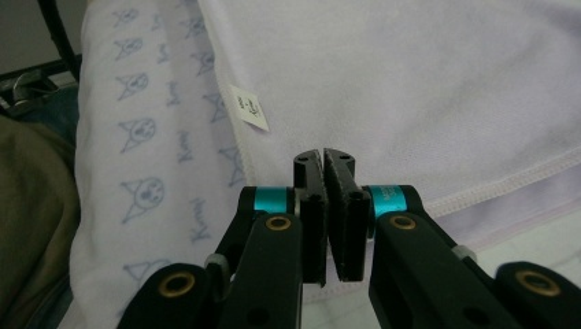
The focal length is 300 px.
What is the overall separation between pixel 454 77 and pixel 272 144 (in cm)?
12.7

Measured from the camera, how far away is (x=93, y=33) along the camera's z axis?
27.2 centimetres

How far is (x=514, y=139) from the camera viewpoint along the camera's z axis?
0.167 meters

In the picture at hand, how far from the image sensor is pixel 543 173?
15.8 cm

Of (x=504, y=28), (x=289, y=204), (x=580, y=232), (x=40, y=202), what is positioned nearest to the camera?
(x=289, y=204)

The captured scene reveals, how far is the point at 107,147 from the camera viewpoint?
19.4 cm

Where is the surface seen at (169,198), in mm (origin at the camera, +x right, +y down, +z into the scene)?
(-69, 19, 169)

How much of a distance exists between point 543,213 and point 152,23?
0.324 m

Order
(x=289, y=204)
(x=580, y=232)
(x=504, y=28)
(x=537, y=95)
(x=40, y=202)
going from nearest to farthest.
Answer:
(x=289, y=204) → (x=580, y=232) → (x=537, y=95) → (x=504, y=28) → (x=40, y=202)

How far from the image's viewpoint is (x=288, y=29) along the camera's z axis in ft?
0.726

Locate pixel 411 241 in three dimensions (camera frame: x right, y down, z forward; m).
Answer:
(0.027, 0.017, 0.065)

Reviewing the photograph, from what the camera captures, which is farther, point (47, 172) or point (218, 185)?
point (47, 172)

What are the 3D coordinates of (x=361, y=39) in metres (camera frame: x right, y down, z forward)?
(0.051, -0.090, 0.214)

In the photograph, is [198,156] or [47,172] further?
[47,172]

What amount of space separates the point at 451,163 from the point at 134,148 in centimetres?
19.0

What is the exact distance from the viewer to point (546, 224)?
0.147 m

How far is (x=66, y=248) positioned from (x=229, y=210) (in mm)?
187

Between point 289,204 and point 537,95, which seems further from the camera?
point 537,95

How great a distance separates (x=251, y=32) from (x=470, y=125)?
0.160m

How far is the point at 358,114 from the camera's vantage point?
179mm

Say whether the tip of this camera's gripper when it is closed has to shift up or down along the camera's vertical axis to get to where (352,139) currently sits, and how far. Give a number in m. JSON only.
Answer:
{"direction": "up", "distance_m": 0.021}

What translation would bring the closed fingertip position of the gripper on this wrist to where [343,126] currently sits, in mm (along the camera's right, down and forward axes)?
(22, -28, 62)

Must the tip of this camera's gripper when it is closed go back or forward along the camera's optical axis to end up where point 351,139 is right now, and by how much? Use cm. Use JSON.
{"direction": "forward", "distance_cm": 5.7}

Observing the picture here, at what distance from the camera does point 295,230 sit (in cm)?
6.8

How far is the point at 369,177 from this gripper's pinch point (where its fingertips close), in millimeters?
55

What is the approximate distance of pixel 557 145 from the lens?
0.164 meters

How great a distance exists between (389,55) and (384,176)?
0.314 ft
